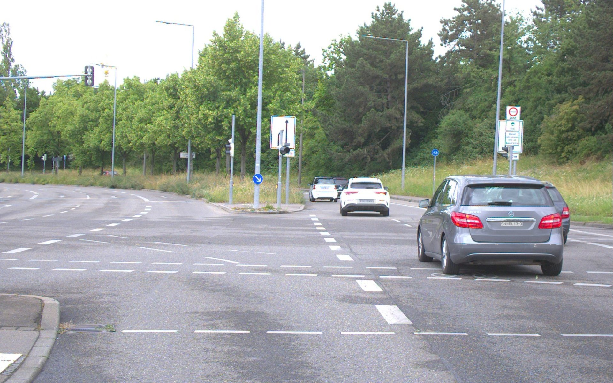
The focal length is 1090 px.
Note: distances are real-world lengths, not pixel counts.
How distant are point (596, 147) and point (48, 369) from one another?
6460cm

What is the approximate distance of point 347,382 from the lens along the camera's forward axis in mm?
8020

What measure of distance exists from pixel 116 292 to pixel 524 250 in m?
5.80

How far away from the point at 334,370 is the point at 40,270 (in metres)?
9.08

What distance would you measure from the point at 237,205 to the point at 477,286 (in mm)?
31900

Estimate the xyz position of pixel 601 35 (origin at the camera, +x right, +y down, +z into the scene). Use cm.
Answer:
(1911, -976, 7043)

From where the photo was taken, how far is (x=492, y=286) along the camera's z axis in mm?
15136

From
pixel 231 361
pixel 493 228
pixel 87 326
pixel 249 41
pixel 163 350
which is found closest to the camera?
pixel 231 361

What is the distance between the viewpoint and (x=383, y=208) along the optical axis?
1585 inches

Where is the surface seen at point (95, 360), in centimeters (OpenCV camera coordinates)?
(-168, 138, 880)

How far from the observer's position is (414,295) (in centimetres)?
1372

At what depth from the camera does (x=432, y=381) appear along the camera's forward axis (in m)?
8.09

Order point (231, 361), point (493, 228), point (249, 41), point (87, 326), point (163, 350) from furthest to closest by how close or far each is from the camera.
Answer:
point (249, 41), point (493, 228), point (87, 326), point (163, 350), point (231, 361)

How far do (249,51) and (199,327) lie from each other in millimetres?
52564

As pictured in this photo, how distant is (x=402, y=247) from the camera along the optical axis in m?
23.9

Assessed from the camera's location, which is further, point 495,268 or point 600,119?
point 600,119

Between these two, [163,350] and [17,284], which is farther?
[17,284]

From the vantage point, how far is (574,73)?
77.1 metres

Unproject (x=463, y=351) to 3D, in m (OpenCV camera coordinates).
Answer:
(1.37, 1.41, 9.45)

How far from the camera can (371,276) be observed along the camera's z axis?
16226 millimetres

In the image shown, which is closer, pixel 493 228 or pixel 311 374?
pixel 311 374

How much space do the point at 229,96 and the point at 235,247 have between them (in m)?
39.7

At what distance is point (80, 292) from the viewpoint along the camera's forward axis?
13276 millimetres
